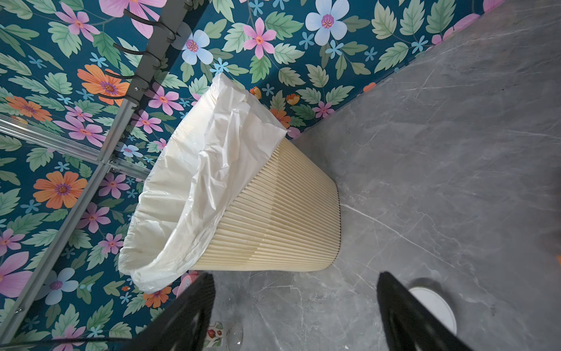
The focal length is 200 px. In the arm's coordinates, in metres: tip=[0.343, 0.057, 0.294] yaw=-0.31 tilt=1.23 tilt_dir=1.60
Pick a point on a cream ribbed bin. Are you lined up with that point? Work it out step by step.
Cream ribbed bin: pixel (279, 225)
Where the gripper would land if lowered straight down: (435, 310)
Error right in the picture ≈ -0.115 m
Error up in the picture ≈ 0.086 m
Picture right, in the arm's axes = (cos(yaw), sin(yaw)) = (cos(-0.31), sin(-0.31)) = (0.952, -0.305)
Picture up, in the arm's axes = (-sin(yaw), cos(yaw)) = (0.305, 0.952)
Move = error right × picture right + error up × picture up = -0.115 × (0.952, -0.305) + 0.086 × (0.305, 0.952) = (-0.083, 0.117) m
Target = tip + move = (0.343, 0.057) + (-0.083, 0.117) = (0.260, 0.174) m
Length of the move = √((-0.083)² + 0.117²) = 0.143 m
Lined up (within 0.02 m)? 0.143 ≥ 0.02, so no
